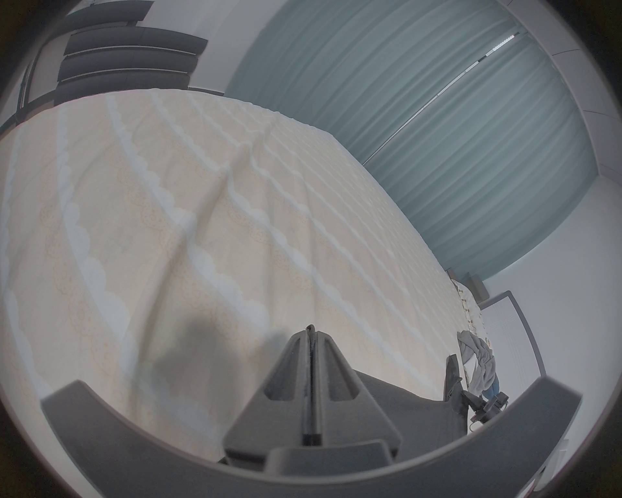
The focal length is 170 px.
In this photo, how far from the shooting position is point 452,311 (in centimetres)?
58.2

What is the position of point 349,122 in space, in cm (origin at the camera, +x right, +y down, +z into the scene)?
(31.0, -98.9, 109.4)

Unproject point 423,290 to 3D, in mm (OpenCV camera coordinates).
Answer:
(324, 116, 413)

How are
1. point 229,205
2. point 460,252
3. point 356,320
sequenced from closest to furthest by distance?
point 229,205 → point 356,320 → point 460,252

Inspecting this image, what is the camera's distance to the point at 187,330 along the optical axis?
8.2 cm

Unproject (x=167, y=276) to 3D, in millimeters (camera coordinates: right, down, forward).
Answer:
(-93, 17, 88)

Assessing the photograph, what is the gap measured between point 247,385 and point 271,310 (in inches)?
2.25

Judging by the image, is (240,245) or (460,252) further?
(460,252)

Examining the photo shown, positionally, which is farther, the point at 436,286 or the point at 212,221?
the point at 436,286

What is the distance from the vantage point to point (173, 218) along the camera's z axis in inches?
4.34

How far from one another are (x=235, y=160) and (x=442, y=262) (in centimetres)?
183.9

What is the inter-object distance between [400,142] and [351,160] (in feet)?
1.986

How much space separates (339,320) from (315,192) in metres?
0.218

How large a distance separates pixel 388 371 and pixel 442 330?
35.6 centimetres

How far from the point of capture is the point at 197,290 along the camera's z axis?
0.324 feet

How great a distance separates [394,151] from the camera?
1090mm

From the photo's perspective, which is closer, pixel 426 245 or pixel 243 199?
pixel 243 199

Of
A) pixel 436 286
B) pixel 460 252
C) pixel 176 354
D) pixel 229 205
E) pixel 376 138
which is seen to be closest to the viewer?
pixel 176 354

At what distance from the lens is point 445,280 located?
0.861m

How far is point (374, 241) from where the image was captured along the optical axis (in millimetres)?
348

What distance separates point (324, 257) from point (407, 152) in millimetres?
1343

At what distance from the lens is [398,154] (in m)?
1.088

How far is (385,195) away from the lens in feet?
2.797
